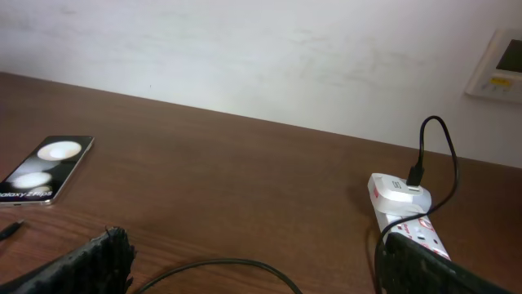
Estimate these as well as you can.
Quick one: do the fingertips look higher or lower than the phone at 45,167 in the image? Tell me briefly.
The fingertips are lower in the image.

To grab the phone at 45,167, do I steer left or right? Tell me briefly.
The phone at 45,167 lies to the gripper's left.

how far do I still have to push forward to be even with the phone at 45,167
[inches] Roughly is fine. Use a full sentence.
Along the gripper's pointing direction, the phone at 45,167 lies ahead of the fingertips by 10 inches.

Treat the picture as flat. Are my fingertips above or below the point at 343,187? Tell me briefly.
In the picture, the fingertips are below the point at 343,187.

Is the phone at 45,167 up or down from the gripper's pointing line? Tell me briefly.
Go down.

